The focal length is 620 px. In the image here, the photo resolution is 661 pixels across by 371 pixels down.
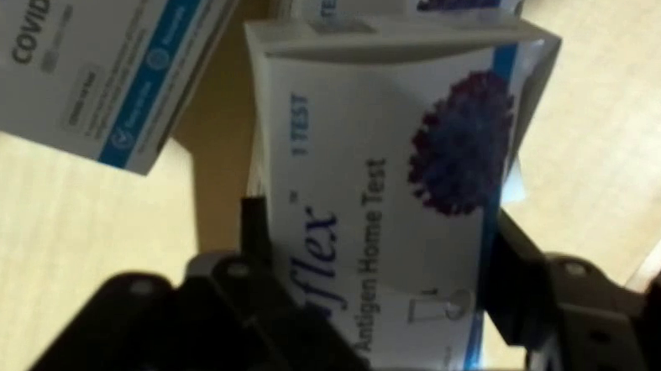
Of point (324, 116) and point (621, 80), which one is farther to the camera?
point (621, 80)

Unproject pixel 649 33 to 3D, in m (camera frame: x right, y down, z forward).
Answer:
(0.112, -0.054, 0.234)

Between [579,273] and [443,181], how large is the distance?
0.032 meters

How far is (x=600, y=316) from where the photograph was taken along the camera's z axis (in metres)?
0.108

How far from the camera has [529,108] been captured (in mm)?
139

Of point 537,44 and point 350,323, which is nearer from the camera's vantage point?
point 537,44

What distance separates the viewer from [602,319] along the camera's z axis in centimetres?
10.7

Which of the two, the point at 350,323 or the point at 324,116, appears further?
the point at 350,323

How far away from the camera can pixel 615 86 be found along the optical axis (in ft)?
0.791

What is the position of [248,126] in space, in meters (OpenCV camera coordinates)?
(-0.028, -0.020, 0.203)

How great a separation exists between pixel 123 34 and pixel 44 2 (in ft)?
0.065

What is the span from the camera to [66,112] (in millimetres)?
151

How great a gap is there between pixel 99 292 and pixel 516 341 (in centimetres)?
9.3

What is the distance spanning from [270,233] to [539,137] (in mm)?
139

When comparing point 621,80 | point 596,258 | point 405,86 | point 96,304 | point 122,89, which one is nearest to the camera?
point 96,304

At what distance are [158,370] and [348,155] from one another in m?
0.058

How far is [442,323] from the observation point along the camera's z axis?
0.516 ft

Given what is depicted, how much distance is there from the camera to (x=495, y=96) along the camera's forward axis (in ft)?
0.432

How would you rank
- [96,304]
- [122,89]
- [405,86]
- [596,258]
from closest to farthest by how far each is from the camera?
[96,304], [405,86], [122,89], [596,258]

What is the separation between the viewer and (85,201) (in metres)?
0.198

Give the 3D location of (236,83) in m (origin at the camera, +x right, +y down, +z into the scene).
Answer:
(-0.030, -0.033, 0.194)

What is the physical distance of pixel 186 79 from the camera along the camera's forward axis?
0.159 meters
